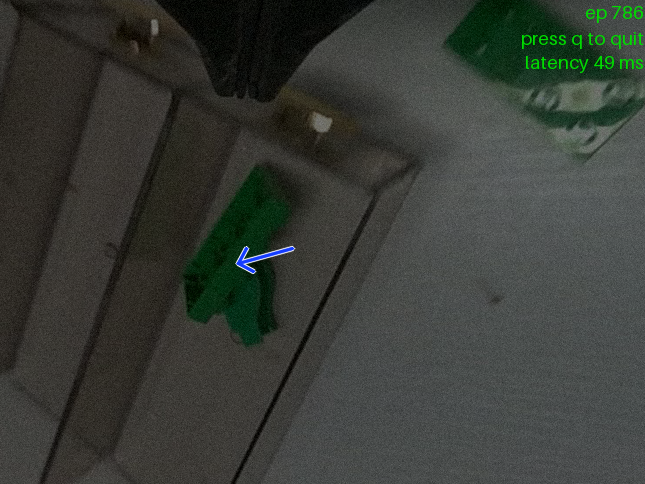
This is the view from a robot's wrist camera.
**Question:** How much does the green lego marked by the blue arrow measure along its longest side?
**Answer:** I'd guess 6.8cm.

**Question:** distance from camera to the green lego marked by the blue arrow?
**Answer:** Somewhere near 28.3cm.

